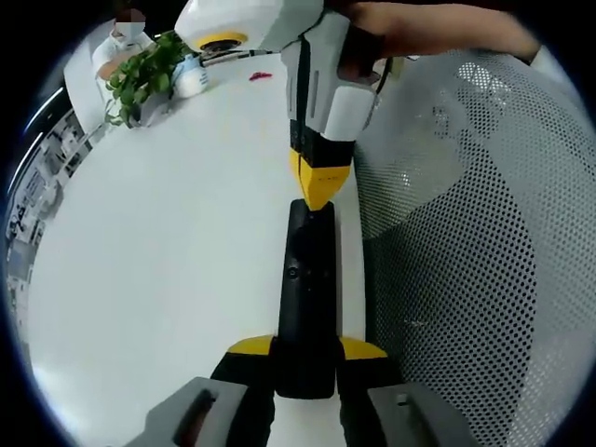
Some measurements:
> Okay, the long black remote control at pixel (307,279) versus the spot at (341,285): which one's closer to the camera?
long black remote control at pixel (307,279)
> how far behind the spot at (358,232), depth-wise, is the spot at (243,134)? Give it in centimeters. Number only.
8.6
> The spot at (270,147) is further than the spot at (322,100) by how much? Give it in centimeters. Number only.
15.9
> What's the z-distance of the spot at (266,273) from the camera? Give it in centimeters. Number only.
15.0
